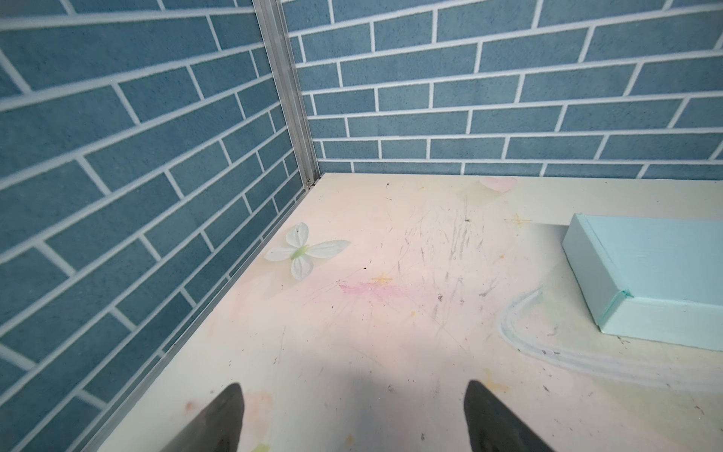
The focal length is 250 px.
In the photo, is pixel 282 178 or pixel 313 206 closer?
pixel 313 206

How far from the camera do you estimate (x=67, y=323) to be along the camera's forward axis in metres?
0.23

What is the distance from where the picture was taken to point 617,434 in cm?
16.7

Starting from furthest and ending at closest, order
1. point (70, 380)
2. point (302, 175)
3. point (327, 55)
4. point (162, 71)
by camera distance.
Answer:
1. point (302, 175)
2. point (327, 55)
3. point (162, 71)
4. point (70, 380)

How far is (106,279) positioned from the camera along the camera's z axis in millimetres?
254

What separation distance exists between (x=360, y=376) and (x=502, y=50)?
1.435 feet

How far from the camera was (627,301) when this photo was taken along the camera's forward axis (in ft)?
0.62

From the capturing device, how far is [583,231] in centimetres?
24.2

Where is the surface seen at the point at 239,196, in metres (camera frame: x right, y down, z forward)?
(-0.179, -0.075, 0.405)

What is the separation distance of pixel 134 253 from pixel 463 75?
0.49 meters

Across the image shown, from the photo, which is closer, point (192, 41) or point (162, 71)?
point (162, 71)

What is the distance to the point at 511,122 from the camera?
40.3 centimetres

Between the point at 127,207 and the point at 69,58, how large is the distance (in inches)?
4.78

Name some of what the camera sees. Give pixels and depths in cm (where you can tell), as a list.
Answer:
- bare table (391, 312): 26.1 cm
- light blue paper box (657, 265)

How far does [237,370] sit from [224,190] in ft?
0.80

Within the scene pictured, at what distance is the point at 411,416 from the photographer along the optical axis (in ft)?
0.63

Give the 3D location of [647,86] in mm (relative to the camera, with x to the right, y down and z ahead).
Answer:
(382, -195, 329)

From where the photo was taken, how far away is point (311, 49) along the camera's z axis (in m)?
0.44
